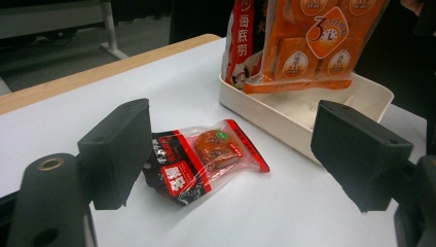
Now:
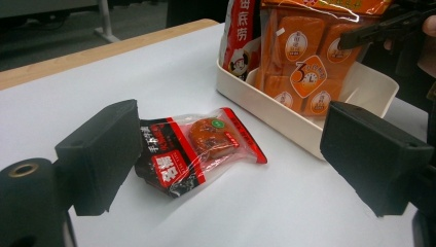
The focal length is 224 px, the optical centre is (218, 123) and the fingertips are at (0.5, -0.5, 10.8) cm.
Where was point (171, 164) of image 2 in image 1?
[179, 174]
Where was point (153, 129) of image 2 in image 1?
[161, 141]
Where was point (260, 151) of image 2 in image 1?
[263, 161]
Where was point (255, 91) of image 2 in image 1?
[257, 102]
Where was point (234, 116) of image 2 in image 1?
[238, 128]
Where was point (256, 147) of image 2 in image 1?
[259, 157]
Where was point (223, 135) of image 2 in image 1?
[227, 146]
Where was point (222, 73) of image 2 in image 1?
[225, 86]
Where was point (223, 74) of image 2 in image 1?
[226, 87]
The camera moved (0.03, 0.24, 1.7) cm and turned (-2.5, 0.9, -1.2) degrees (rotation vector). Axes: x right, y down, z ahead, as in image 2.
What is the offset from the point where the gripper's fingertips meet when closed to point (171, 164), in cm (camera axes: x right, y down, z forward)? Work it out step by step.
Match in image 1: (179, 174)
Lens distortion: small
With the camera's turn undone = (179, 174) rotated by (2.5, -0.9, 1.2) degrees = (175, 163)
Disparity in x = 175 - 171 = 4 px, too small to triangulate
Estimated depth ≈ 24.4 cm
Right of the camera = (x - centre x) × depth / focal length = (171 - 218) × 24.4 / 224 = -5.1 cm
Down from the camera = (y - centre y) × depth / focal length = (164 - 123) × 24.4 / 224 = 4.5 cm
From the fingertips = (right, down, depth) - fingertips = (-5.1, 4.5, 24.4) - (0.5, -0.5, 10.8) = (-5.6, 5.0, 13.6) cm
Between the fingers? no
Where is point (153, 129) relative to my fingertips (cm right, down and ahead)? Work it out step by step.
Match in image 1: (161, 141)
Lens distortion: small
With the camera's turn undone = (161, 141) rotated by (2.5, -0.9, 1.2) degrees = (157, 130)
Disparity in x = 157 - 153 = 4 px, too small to triangulate
Estimated depth ≈ 28.1 cm
Right of the camera = (x - centre x) × depth / focal length = (153 - 218) × 28.1 / 224 = -8.2 cm
Down from the camera = (y - centre y) × depth / focal length = (129 - 123) × 28.1 / 224 = 0.8 cm
From the fingertips = (right, down, depth) - fingertips = (-8.2, 0.8, 28.1) - (0.5, -0.5, 10.8) = (-8.7, 1.3, 17.3) cm
Between the fingers? no
